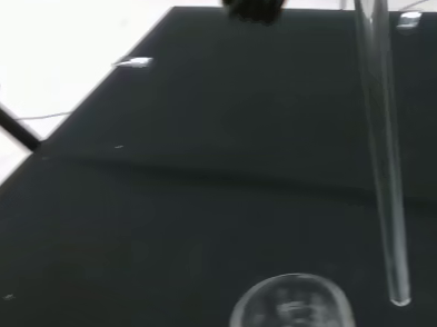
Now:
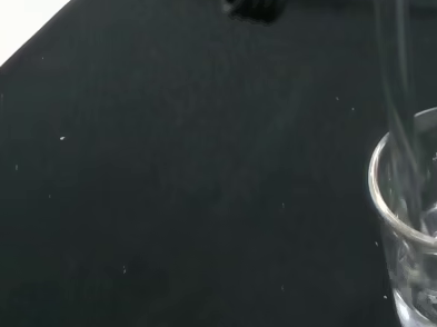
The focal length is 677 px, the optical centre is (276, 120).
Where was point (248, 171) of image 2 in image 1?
[155, 319]
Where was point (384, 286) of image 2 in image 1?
out of view
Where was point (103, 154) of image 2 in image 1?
[40, 310]
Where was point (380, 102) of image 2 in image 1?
[254, 259]
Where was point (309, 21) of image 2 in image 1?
[203, 193]
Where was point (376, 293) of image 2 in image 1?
out of view
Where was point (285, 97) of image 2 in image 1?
[184, 256]
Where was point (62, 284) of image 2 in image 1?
out of view
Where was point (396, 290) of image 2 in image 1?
out of view
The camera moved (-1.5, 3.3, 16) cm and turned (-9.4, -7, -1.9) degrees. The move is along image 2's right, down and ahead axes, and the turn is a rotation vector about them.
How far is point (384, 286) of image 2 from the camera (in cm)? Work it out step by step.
Same point in image 1: out of view, so can't triangulate
Depth ≈ 32.8 cm
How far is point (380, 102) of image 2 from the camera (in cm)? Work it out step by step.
Same point in image 1: (254, 259)
Lens distortion: small
With the camera's turn undone = (254, 259) rotated by (9.4, 7, 1.9) degrees = (334, 147)
Shift in x = 334 - 380 = -46 px
Pixels from centre = 334 - 276 = 58 px
Depth = (focal length * move right - pixels from centre * move ahead) / shift = (677 * (-1.5) - 58 * 16) / (-46) = (-1015.5 - 928) / (-46) = -1943.5 / (-46) = 42.2 cm
